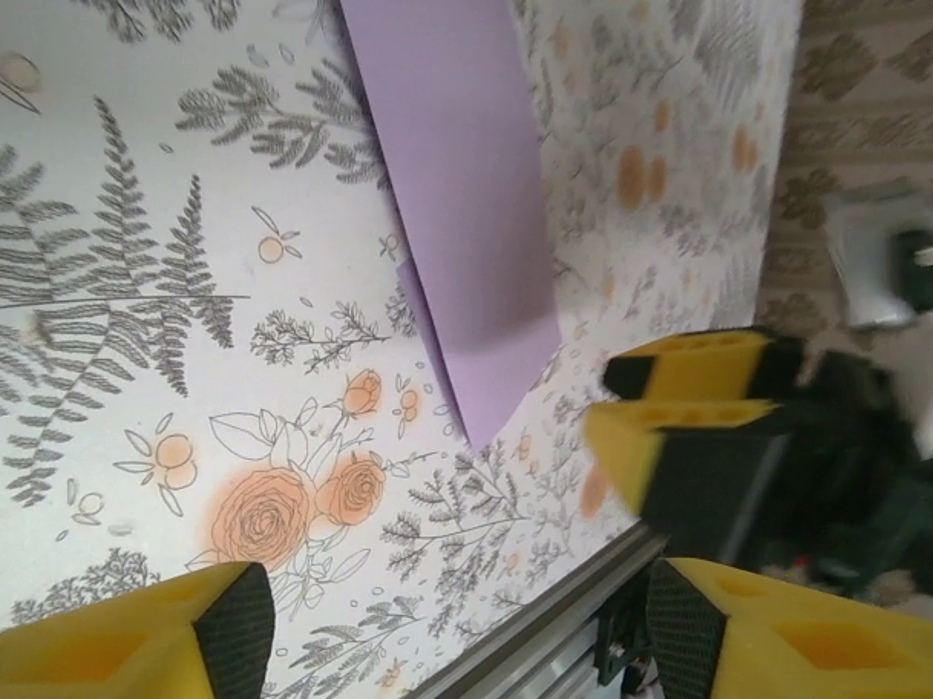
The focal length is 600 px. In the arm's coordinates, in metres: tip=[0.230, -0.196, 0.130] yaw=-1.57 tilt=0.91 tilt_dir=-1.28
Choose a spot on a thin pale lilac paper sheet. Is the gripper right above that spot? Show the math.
Thin pale lilac paper sheet: at (440, 65)
Where the gripper would land: (138, 442)
Error right in the picture: about 0.124 m
Error up in the picture: about 0.118 m
Picture right, in the arm's axes = (cos(yaw), sin(yaw)) = (cos(-1.57), sin(-1.57)) = (0.001, -1.000)
Picture up, in the arm's axes = (-sin(yaw), cos(yaw)) = (1.000, 0.001)
Move = error right * picture right + error up * picture up = 0.124 * (0.001, -1.000) + 0.118 * (1.000, 0.001) = (0.118, -0.124) m
Target = tip + move = (0.230, -0.196) + (0.118, -0.124) = (0.348, -0.320) m
Length of the move = sqrt(0.118^2 + (-0.124)^2) = 0.171 m
Lined up (within 0.02 m)? 0.171 >= 0.02, so no
